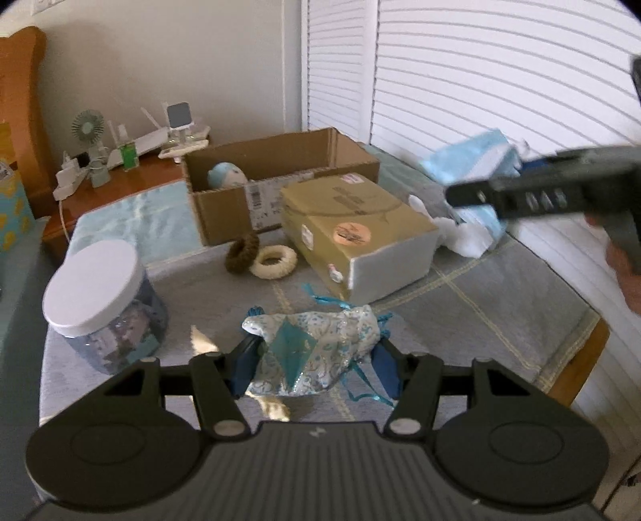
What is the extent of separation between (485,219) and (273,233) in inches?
9.79

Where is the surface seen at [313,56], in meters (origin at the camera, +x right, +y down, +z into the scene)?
(-0.009, -0.656, 0.751)

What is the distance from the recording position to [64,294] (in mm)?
170

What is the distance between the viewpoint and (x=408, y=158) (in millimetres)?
511

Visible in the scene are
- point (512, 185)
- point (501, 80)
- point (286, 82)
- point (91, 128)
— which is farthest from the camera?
point (286, 82)

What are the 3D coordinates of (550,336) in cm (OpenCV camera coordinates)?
(22.3, 6.4, 21.5)

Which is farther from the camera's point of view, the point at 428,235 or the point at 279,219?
the point at 279,219

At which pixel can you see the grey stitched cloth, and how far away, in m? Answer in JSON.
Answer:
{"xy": [480, 297], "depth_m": 0.260}

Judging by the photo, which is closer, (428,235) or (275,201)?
(428,235)

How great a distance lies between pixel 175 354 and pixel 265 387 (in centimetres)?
12.9

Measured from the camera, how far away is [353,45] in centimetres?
56.4

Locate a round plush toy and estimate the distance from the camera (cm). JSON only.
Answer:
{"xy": [226, 175], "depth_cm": 33.9}

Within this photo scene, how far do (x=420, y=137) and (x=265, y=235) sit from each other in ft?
1.09

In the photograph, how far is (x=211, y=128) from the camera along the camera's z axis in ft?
2.88

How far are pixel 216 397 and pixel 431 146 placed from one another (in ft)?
1.64

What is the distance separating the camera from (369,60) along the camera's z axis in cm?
48.8

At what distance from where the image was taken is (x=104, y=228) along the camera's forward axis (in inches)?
14.02

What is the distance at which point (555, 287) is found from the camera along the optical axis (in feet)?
0.86

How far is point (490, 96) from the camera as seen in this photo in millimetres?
303
